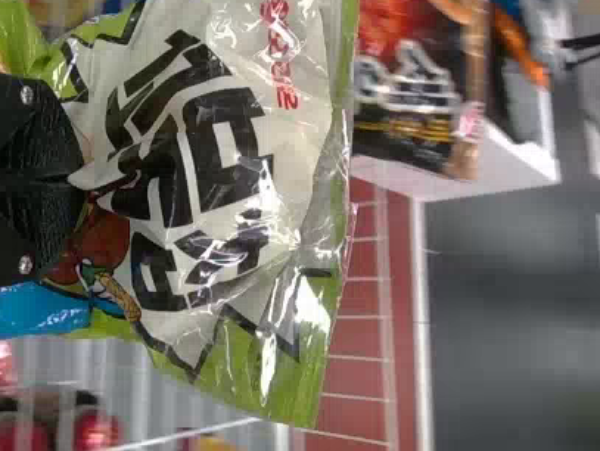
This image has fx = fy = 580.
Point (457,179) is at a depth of 0.369 metres.
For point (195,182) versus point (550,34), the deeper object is point (550,34).
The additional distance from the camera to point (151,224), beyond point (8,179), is 0.023 metres.
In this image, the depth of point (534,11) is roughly 1.463 metres.
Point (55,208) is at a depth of 0.161 metres.
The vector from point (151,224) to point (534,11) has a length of 1.551 metres.
